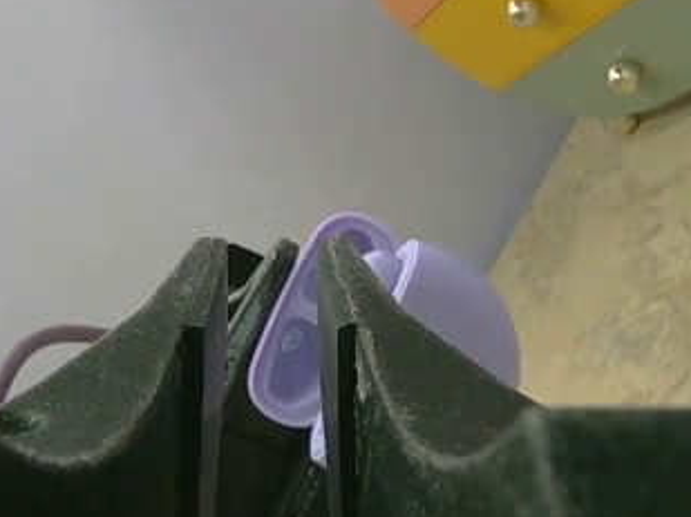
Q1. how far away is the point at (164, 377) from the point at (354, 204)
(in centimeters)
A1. approx. 68.4 cm

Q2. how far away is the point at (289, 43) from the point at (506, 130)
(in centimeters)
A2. approx. 20.9 cm

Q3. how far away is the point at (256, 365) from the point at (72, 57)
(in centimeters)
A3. approx. 59.3 cm

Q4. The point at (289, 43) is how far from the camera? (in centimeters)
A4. approx. 74.5 cm

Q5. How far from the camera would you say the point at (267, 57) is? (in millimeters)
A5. approx. 742 mm

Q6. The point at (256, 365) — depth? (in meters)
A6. approx. 0.189 m

